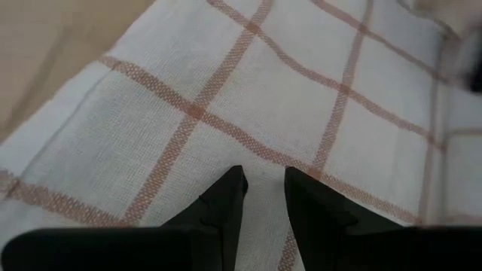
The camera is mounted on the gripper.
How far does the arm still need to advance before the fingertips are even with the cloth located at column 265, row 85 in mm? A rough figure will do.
34 millimeters.
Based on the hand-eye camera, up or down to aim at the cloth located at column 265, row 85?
Up.
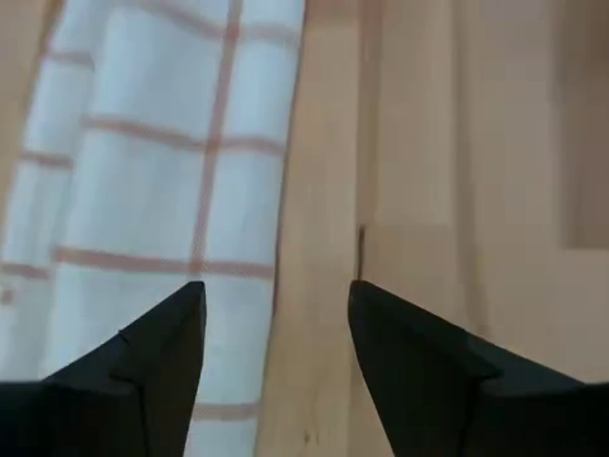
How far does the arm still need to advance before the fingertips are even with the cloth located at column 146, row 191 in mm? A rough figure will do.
108 millimeters.
